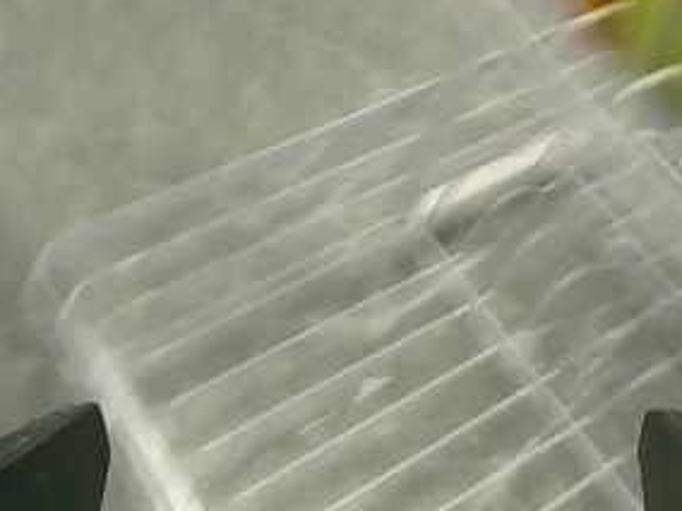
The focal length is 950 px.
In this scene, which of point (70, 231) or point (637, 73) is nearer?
point (637, 73)

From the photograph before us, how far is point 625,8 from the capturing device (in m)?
0.371

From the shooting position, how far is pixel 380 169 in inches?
24.34

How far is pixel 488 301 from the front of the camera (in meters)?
0.566

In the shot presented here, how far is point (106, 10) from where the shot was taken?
26.82 inches

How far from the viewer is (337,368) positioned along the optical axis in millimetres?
534

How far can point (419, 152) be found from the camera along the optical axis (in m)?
0.629

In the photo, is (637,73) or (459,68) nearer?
(637,73)

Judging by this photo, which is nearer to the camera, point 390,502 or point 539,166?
point 390,502

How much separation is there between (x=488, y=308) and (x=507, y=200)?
84 mm

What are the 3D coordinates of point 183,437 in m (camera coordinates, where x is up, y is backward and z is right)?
(-0.098, -0.505, -0.083)

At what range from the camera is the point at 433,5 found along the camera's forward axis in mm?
710

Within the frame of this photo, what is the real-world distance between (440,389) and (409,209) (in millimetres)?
127

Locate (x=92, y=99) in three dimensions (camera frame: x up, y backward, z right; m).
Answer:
(0.101, -0.634, -0.161)

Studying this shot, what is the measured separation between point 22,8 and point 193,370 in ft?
1.015

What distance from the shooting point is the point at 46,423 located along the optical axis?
0.135 metres

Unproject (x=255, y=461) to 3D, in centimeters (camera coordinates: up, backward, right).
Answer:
(-11.0, -50.0, -4.5)

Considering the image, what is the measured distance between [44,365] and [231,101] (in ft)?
0.721

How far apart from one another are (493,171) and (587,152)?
0.224 feet

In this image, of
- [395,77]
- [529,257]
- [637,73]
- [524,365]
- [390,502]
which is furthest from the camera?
[395,77]

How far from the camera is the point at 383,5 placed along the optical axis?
70.5 cm

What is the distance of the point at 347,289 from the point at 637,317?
0.177m

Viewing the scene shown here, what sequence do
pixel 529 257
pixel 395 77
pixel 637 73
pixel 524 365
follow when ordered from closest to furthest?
pixel 637 73 < pixel 524 365 < pixel 529 257 < pixel 395 77
